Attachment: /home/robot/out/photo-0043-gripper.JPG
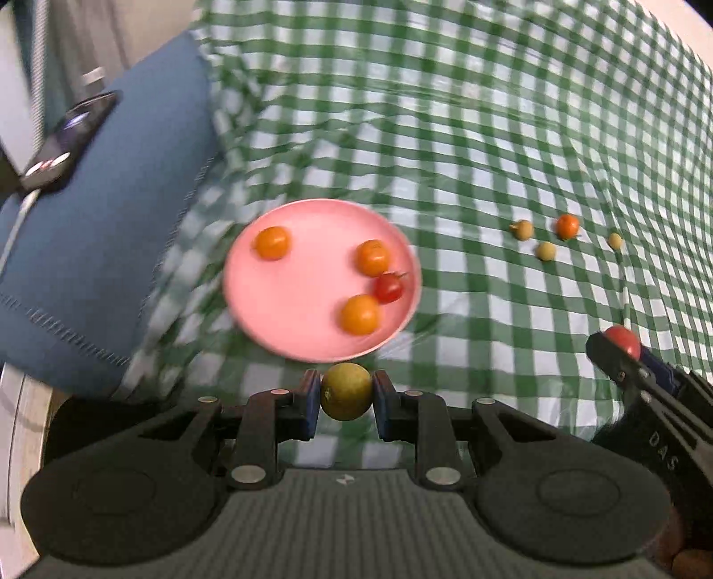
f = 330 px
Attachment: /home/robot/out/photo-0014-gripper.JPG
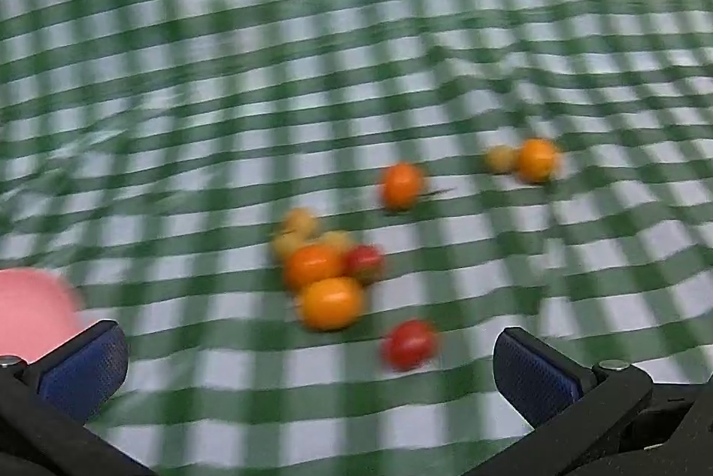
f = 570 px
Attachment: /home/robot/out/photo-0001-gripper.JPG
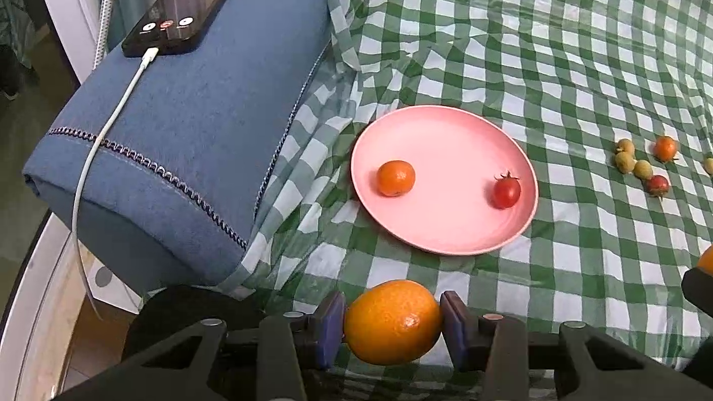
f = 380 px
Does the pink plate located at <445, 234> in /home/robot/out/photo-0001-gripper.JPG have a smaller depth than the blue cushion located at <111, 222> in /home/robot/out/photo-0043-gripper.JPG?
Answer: No.
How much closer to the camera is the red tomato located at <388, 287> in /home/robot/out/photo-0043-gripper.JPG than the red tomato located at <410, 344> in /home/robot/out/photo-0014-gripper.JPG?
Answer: 5cm.
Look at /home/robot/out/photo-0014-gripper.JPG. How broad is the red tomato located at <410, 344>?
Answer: Approx. 4cm.
